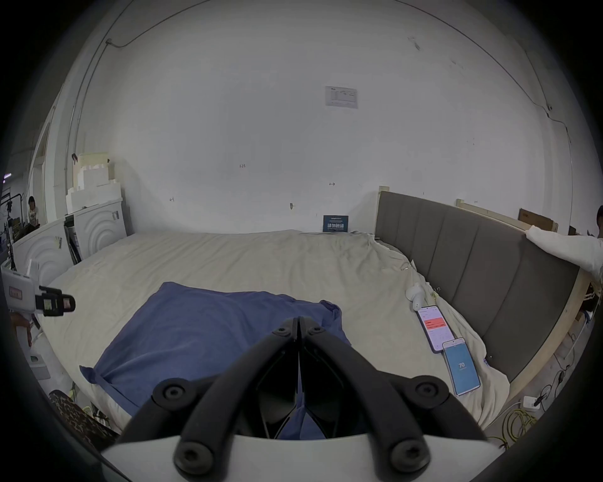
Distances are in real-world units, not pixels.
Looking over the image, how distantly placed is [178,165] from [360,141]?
52.52 inches

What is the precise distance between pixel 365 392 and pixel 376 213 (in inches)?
50.37

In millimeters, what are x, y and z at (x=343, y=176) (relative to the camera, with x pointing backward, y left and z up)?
(-1116, -278, 434)

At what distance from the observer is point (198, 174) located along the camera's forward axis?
110.3 cm

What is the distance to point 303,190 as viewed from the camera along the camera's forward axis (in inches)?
45.28

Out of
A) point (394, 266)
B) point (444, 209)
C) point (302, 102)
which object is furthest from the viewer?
point (302, 102)

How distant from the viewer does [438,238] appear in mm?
493

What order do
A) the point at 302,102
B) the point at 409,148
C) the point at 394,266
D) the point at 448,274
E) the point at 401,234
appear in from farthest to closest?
the point at 409,148, the point at 302,102, the point at 401,234, the point at 394,266, the point at 448,274

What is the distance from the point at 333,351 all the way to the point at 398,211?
2.931 feet

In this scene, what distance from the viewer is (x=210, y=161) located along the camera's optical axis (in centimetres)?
107.6

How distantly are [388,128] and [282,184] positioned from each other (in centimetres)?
85.7

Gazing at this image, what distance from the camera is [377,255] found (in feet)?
2.530

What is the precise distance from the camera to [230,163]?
1086 mm

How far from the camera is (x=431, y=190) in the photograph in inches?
44.01

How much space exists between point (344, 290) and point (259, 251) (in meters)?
0.474

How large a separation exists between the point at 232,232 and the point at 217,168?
1.550 ft

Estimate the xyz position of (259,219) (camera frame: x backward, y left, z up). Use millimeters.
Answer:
(-1213, 292, 151)

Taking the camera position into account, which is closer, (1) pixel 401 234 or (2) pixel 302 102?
(1) pixel 401 234

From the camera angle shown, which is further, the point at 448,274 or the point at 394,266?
the point at 394,266

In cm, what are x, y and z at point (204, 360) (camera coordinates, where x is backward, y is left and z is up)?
(-29.4, 21.0, -25.8)

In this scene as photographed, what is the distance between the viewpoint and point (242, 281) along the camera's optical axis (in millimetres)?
605

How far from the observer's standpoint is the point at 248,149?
41.65 inches

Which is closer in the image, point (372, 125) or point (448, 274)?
point (448, 274)
